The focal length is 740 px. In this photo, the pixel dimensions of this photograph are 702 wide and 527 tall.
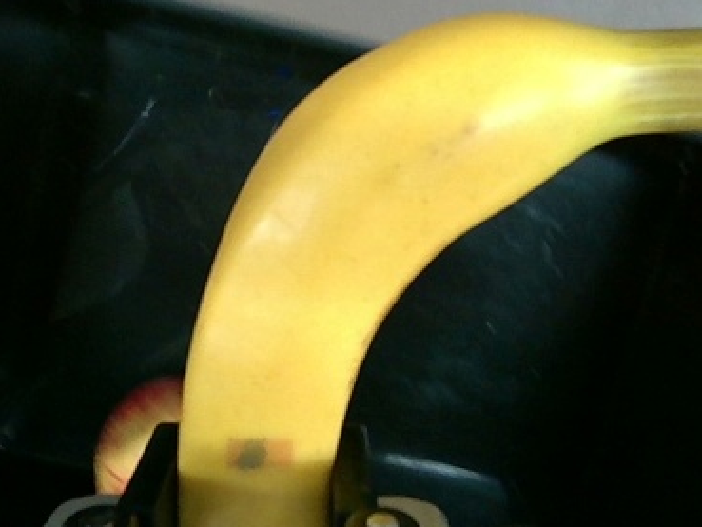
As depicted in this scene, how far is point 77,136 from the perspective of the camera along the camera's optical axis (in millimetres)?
332

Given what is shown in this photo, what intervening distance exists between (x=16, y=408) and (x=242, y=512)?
0.904ft

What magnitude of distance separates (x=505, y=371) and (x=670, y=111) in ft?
0.85

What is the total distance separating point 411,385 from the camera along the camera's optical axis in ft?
1.22

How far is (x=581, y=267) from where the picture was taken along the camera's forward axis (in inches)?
14.37

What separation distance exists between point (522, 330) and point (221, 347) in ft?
0.87

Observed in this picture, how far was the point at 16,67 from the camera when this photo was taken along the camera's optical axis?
0.28m

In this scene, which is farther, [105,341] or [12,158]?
[105,341]

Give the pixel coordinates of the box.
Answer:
(12,225)

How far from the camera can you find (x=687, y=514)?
325 mm

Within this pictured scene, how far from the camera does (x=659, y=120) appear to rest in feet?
0.43

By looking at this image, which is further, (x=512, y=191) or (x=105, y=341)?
(x=105, y=341)

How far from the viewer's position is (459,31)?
0.13 metres

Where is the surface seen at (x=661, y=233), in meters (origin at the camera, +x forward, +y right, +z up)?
(0.363, 0.149, 0.015)

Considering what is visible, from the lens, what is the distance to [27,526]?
1.091ft

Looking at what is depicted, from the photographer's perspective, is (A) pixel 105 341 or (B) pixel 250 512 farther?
(A) pixel 105 341

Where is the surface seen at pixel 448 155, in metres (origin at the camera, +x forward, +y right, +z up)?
(0.120, 0.016, 0.018)

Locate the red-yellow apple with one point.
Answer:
(137,436)

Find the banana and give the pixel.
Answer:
(337, 261)

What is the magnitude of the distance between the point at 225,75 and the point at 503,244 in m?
0.15
